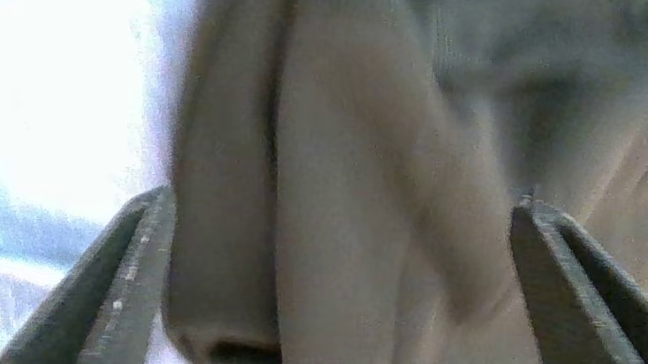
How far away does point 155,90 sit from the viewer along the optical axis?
22.8 centimetres

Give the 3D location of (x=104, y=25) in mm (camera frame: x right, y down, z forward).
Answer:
(-83, -59, 216)

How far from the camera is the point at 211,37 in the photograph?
233 mm

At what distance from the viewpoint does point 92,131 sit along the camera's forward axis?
0.221 metres

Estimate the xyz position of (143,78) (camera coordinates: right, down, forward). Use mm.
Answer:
(-71, -41, 225)

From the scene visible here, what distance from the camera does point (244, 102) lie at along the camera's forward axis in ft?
0.670

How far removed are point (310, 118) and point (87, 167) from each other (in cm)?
9.6

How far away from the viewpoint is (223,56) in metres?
0.206

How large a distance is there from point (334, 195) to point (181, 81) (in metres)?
0.085

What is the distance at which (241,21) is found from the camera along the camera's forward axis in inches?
8.04

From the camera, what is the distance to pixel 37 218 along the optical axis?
220mm

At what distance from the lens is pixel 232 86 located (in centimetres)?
20.5

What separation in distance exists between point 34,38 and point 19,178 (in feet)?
0.174

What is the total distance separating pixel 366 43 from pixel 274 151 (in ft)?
0.169

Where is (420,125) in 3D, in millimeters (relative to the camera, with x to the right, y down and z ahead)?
(30, -18, 186)

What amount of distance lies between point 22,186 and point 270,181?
0.321 feet

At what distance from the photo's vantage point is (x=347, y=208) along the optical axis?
7.56 inches
